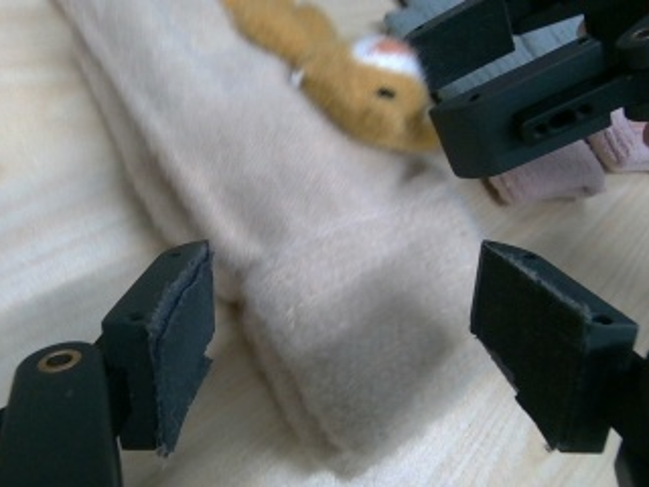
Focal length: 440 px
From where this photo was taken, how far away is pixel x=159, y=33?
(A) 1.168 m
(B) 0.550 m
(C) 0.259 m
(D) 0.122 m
D
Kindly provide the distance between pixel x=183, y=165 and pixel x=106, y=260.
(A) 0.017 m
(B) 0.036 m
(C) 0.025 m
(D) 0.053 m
B
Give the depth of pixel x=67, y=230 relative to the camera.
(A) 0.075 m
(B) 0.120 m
B
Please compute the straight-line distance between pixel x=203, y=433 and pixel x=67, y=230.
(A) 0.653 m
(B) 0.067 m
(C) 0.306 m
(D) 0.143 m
B
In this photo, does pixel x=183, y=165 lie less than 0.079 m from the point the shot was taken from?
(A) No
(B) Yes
A
